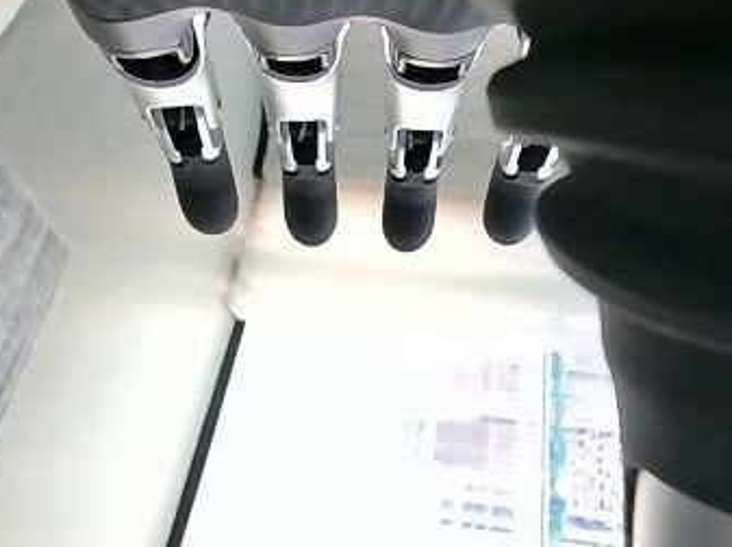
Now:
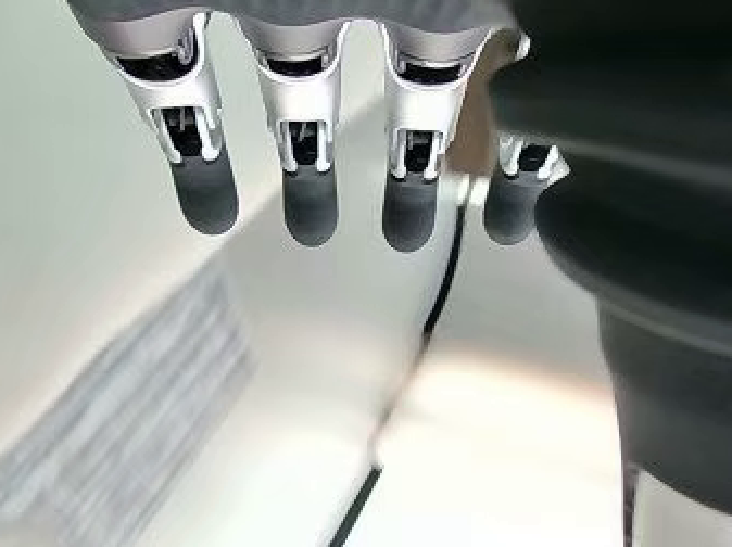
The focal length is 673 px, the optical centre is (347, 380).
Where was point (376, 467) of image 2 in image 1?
[238, 319]
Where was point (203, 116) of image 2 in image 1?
on the gripper
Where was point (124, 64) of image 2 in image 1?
on the gripper
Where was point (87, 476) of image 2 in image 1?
out of view
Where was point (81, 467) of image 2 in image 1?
out of view
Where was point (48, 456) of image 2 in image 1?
out of view
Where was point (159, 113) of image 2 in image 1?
on the gripper
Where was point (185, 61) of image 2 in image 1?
on the gripper
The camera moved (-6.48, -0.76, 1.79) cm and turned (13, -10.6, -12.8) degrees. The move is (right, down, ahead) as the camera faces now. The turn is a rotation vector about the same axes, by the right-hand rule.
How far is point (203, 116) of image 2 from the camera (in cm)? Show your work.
Same point in image 1: it moves with the camera, so can't triangulate
Depth ≈ 13.8 cm
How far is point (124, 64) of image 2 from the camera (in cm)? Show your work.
Same point in image 1: it moves with the camera, so can't triangulate
Depth ≈ 11.1 cm
